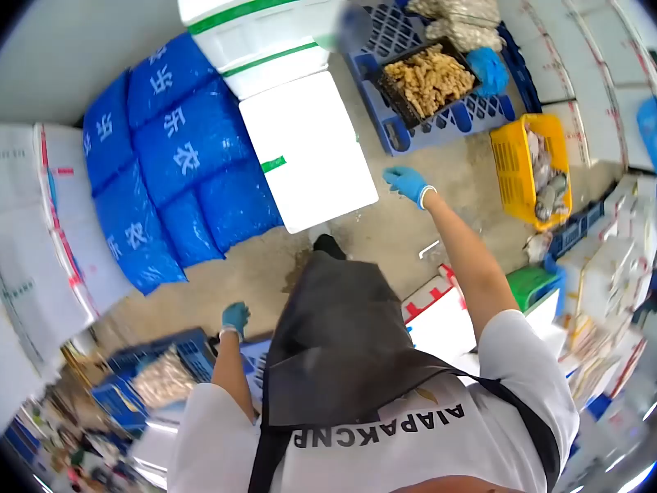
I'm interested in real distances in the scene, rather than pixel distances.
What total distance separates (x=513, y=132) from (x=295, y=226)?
1.34m

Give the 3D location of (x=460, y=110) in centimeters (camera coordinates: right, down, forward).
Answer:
(74.0, -77.1, 113.6)

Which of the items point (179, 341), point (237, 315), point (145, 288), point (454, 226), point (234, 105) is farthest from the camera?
point (179, 341)

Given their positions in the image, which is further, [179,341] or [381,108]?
[179,341]

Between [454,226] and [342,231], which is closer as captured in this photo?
[454,226]

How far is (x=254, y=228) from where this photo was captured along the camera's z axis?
1.06 meters

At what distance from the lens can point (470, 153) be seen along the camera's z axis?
135.6 cm

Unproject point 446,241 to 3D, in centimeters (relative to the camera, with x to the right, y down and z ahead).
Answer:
(22.9, -0.9, 45.2)

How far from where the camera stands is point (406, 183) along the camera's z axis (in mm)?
548

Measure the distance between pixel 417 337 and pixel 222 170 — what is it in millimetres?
1128

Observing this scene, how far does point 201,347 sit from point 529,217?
2137 millimetres

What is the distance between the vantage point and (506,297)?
32.0 cm

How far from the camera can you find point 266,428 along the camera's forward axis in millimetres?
179

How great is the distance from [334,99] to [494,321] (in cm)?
84.3

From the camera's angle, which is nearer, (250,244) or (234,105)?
(234,105)

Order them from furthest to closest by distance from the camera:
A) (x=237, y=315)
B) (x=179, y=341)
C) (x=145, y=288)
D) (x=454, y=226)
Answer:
(x=179, y=341), (x=145, y=288), (x=237, y=315), (x=454, y=226)

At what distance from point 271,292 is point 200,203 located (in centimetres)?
64.7

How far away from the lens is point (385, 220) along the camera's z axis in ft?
4.58

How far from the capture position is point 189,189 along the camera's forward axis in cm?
94.8

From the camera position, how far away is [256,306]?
1415 mm

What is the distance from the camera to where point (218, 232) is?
1063 millimetres

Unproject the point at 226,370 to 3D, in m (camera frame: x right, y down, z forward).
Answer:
(-0.196, 0.236, 0.411)

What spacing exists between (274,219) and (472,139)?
1302mm
